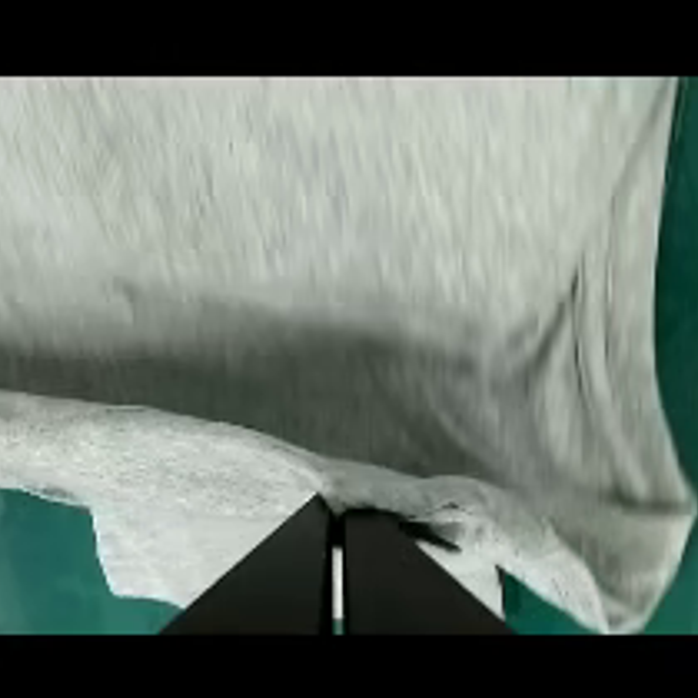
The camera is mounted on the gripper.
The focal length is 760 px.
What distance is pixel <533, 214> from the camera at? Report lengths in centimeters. 21.3
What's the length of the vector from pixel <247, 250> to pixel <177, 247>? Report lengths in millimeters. 21
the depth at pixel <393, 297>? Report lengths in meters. 0.220
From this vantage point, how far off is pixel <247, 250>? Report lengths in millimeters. 220
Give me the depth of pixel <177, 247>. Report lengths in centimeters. 22.1
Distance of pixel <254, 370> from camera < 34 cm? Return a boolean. True
